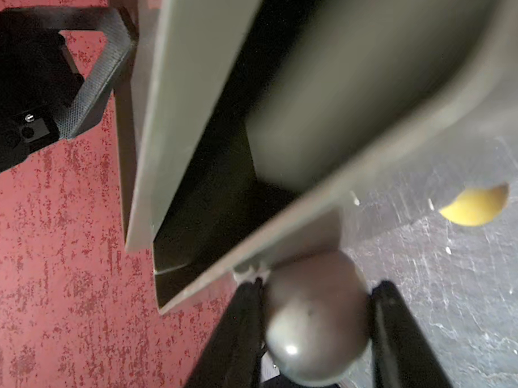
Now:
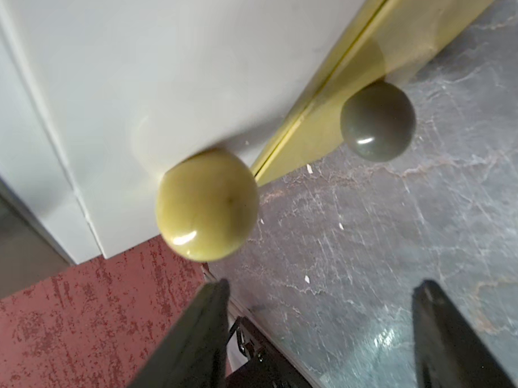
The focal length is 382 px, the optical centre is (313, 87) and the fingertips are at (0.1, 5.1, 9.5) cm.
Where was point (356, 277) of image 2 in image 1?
[453, 302]
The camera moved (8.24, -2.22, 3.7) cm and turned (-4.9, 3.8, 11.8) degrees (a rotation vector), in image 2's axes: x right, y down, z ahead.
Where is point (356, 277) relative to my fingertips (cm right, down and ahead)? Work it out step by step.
Match in image 1: (453, 302)
Lens distortion: small
With the camera's turn undone = (453, 302) rotated by (4.9, -3.8, -11.8) degrees = (455, 229)
Shift in x = 455 - 356 = 99 px
Pixels from centre = 455 - 313 = 142 px
Depth = (focal length * move right - pixels from centre * move ahead) / shift = (382 * 8.24 - 142 * 3.7) / 99 = (3147.68 - 525.4) / 99 = 2622.28 / 99 = 26.5 cm
Right of the camera ≈ 3.0 cm
Down from the camera ≈ 12.3 cm
From the fingertips = (right, down, depth) - fingertips = (3.0, 12.3, 26.5) - (0.1, 5.1, 9.5) = (2.9, 7.2, 17.0) cm
If I closed now, would that point be between the fingertips? no
